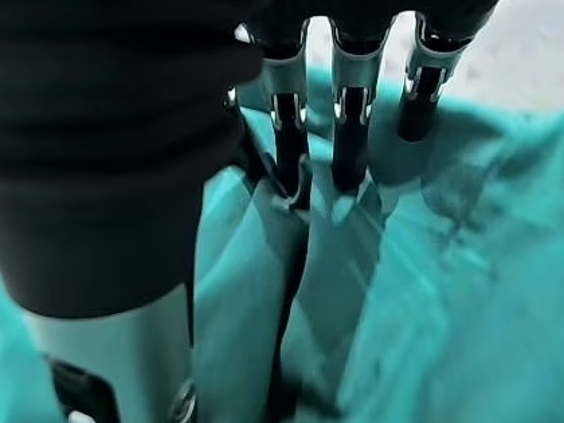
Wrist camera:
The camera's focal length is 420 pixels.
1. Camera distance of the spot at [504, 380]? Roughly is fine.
approx. 11 centimeters
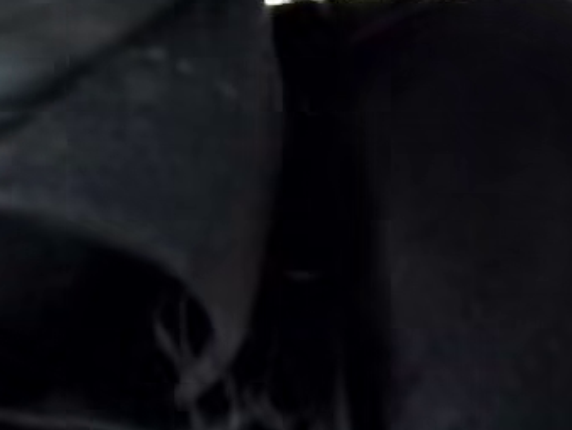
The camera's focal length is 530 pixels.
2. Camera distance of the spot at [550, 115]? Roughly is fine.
approx. 8 centimeters
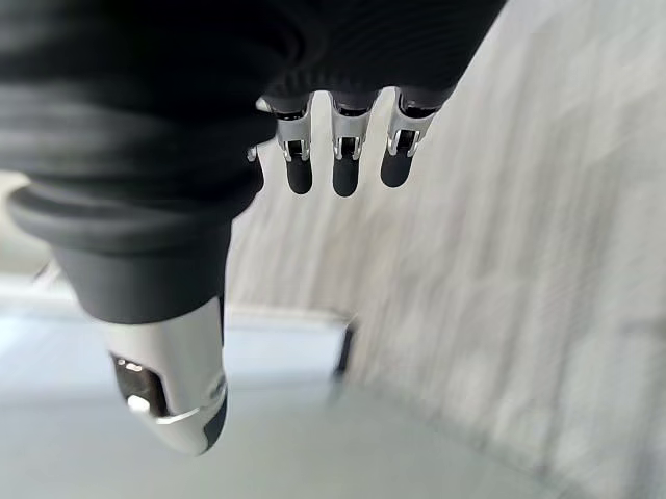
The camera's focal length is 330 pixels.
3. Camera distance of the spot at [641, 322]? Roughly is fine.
approx. 51 centimeters
